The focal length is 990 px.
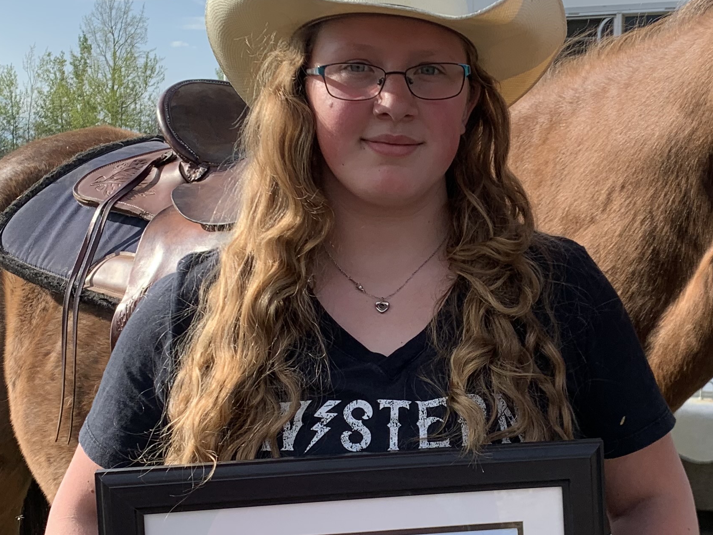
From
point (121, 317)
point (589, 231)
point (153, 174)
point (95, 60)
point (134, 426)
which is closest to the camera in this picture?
point (134, 426)

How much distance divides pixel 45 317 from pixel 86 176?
0.47 metres

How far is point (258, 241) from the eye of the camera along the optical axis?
1.34m

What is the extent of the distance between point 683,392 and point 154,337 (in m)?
1.16

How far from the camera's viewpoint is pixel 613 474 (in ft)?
4.41

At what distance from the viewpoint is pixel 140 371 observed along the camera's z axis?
1.37 metres

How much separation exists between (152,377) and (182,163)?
1502 millimetres

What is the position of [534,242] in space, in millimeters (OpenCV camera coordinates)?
(253, -35, 1391)

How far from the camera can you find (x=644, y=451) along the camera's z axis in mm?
1327

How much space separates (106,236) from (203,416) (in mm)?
1717

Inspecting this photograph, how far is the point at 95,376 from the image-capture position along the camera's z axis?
2802mm

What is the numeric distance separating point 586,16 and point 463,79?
348 centimetres

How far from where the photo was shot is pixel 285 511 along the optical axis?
1111 mm

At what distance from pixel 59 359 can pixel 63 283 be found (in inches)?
9.0

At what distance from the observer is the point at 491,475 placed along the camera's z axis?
1.09m

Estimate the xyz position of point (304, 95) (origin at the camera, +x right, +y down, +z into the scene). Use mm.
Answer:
(-71, -247, 1488)

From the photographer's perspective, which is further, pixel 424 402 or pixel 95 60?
pixel 95 60

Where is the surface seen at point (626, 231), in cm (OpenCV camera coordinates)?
(56, -7, 201)

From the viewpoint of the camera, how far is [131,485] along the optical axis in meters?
1.12

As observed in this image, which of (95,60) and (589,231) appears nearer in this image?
(589,231)

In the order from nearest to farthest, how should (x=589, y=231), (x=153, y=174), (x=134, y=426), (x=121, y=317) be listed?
1. (x=134, y=426)
2. (x=589, y=231)
3. (x=121, y=317)
4. (x=153, y=174)

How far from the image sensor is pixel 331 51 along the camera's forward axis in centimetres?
146

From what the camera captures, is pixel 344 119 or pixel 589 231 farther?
pixel 589 231
